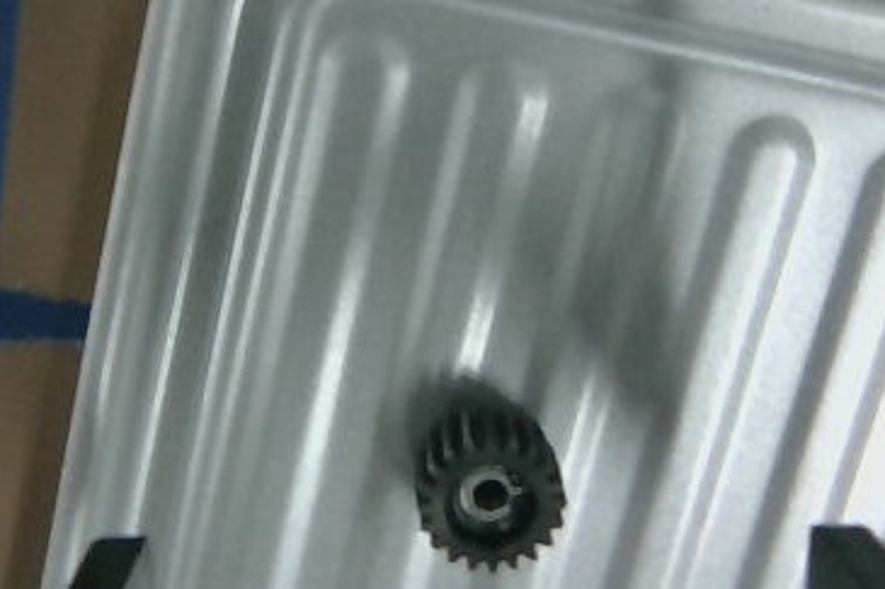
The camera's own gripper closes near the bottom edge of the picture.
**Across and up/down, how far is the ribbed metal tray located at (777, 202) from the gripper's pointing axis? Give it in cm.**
4.4 centimeters to the right and 5.0 centimeters up

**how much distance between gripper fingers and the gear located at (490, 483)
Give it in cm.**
approx. 1.1 centimeters

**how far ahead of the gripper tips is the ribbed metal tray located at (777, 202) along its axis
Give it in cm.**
approx. 1.0 centimeters

